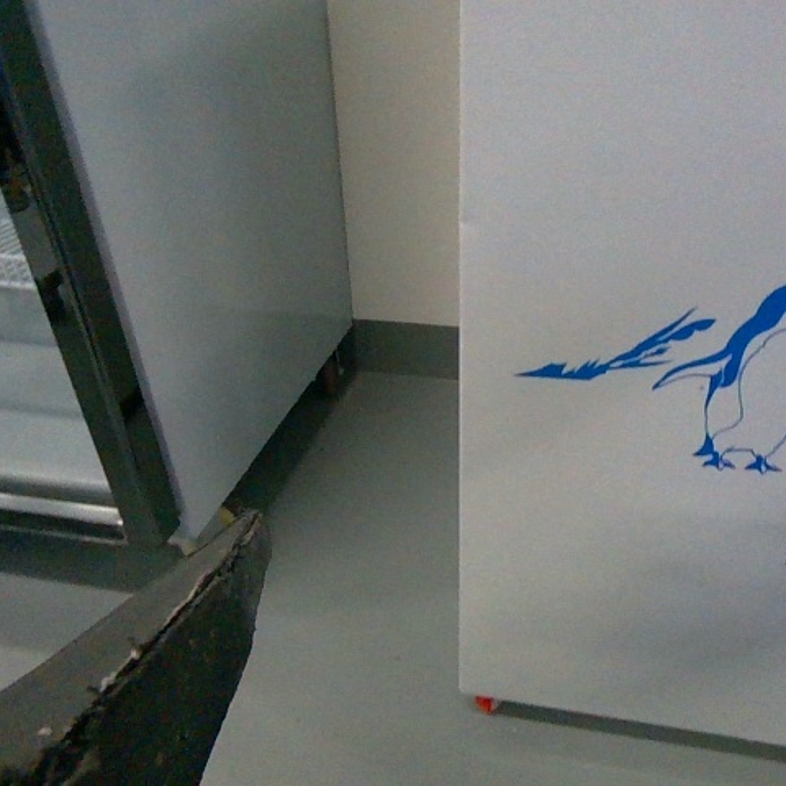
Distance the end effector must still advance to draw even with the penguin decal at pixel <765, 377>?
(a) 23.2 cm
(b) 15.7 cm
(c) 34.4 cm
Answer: a
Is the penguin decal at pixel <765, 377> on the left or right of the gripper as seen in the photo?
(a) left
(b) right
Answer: b
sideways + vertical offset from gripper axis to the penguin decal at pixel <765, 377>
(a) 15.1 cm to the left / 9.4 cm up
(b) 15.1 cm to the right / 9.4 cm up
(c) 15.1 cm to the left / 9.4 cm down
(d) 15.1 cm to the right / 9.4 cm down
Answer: d
